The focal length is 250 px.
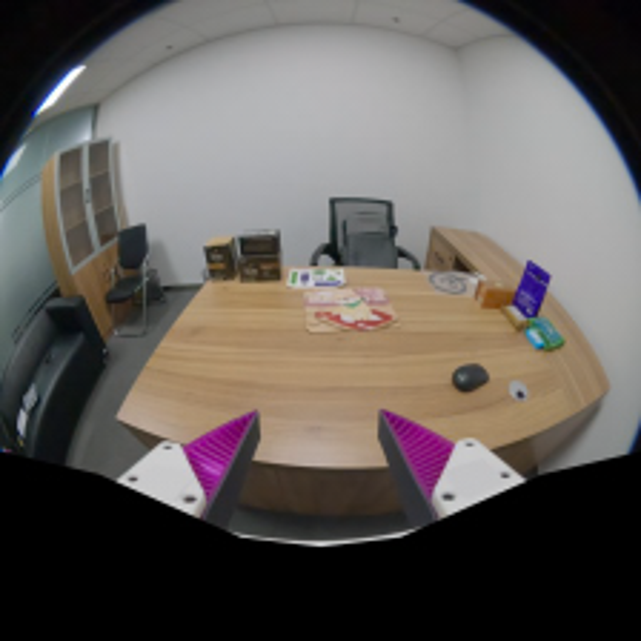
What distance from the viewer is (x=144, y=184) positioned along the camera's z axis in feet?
5.380

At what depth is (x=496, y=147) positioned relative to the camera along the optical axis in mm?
1063

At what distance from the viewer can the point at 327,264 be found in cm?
219.9

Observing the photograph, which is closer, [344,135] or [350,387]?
[350,387]

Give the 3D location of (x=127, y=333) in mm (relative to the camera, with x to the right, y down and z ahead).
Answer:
(-1742, 127, 1744)

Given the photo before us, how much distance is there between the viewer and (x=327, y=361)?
22.27 inches

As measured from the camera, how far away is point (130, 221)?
1850mm

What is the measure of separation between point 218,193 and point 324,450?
81.45 inches

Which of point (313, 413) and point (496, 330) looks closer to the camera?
point (313, 413)

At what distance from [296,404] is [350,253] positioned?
44.60 inches

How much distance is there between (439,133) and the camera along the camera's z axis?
137.1cm

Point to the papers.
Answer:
(347,307)

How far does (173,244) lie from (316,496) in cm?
236.7

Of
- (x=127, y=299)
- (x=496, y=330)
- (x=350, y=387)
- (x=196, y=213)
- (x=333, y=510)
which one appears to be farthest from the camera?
(x=196, y=213)

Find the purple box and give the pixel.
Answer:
(533, 284)

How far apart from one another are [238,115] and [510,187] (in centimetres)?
202.6

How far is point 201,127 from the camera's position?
4.564 feet

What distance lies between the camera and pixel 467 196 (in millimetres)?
1654

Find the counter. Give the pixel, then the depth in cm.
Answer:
(316, 387), 50.8 cm

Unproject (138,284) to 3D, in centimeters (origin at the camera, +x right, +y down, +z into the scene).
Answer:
(-154.7, -29.4, 169.4)
